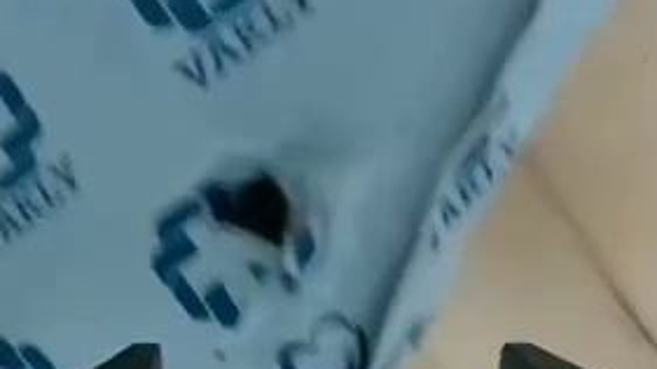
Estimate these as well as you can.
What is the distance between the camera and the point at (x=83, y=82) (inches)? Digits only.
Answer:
5.5
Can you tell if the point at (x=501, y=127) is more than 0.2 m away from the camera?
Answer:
No.
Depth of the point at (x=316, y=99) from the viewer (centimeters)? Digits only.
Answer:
13.3
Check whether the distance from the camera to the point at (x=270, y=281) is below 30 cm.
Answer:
Yes.
